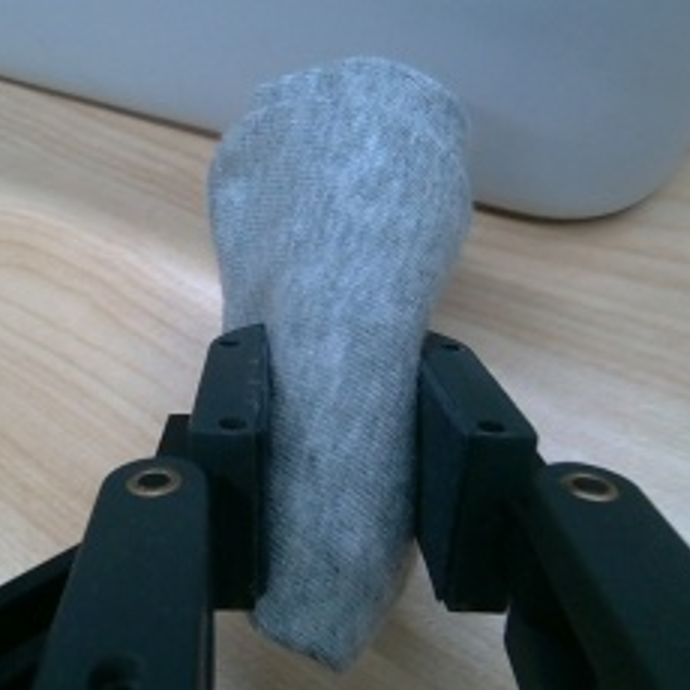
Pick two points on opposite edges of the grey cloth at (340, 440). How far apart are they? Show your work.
Real size ≈ 8.4 cm
Edges: (340, 64), (340, 667)
Apparent size = 667 − 64 = 603 px
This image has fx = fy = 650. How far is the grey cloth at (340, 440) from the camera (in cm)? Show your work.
Distance from the camera = focal length × real size / apparent size = 650 × 8.4 / 603 = 9.1 cm
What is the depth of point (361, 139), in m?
0.094
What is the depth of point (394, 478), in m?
0.087
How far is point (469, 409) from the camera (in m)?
0.079
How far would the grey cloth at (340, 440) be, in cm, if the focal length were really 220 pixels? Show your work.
Distance from the camera = focal length × real size / apparent size = 220 × 8.4 / 603 = 3.1 cm
